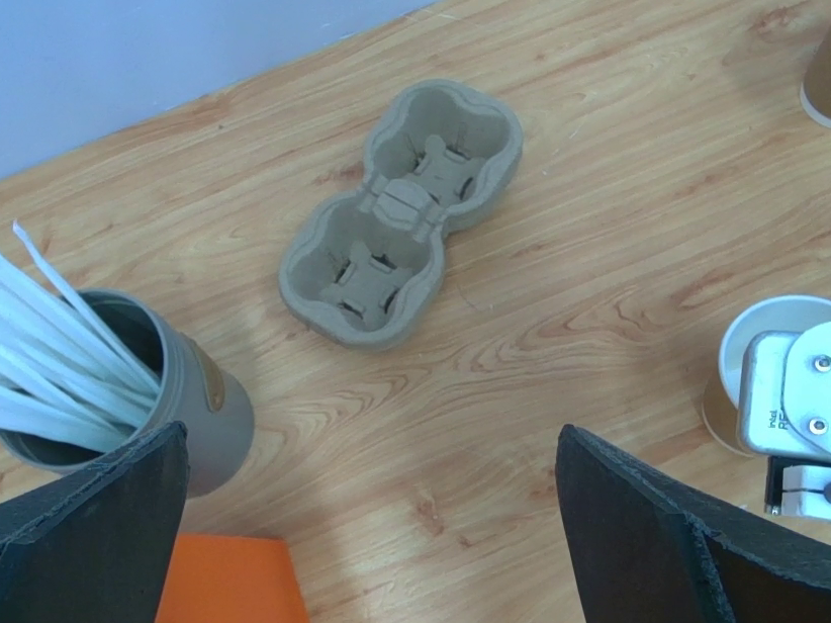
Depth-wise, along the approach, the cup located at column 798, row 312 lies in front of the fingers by 0.18 m.
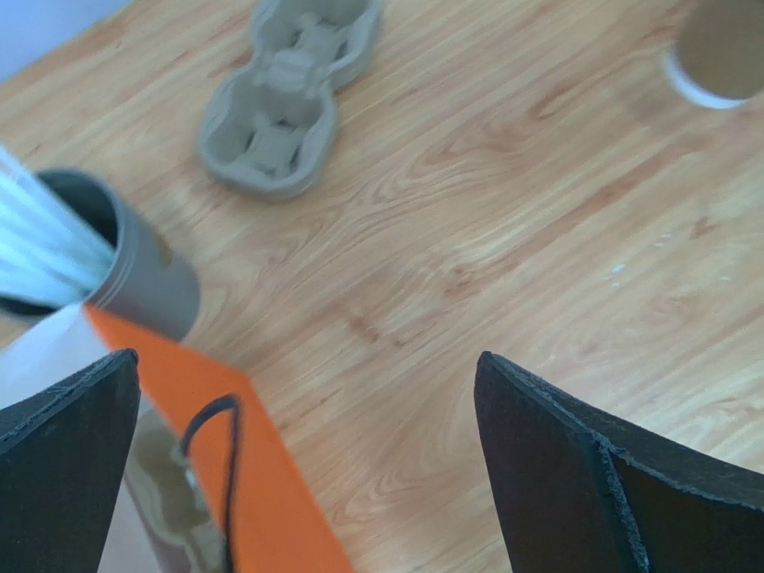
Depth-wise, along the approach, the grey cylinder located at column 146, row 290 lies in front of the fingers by 0.19 m.
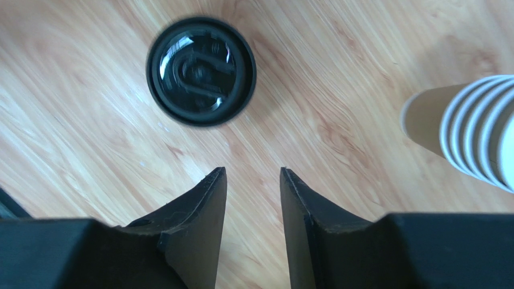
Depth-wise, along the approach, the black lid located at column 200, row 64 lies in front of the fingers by 0.09 m.
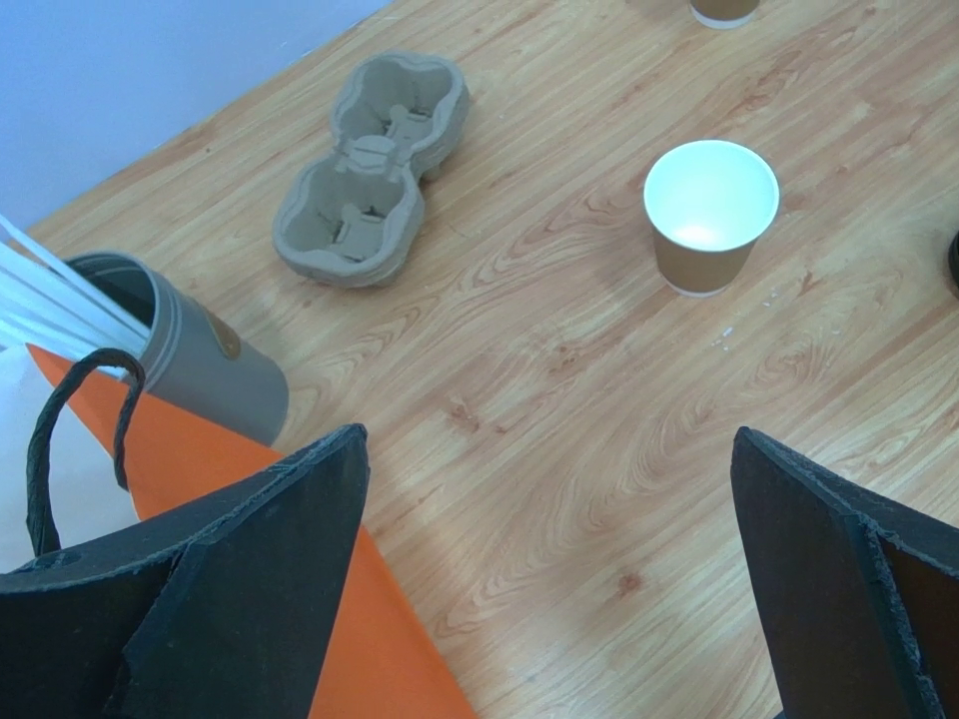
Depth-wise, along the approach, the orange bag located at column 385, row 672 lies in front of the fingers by 0.01 m.
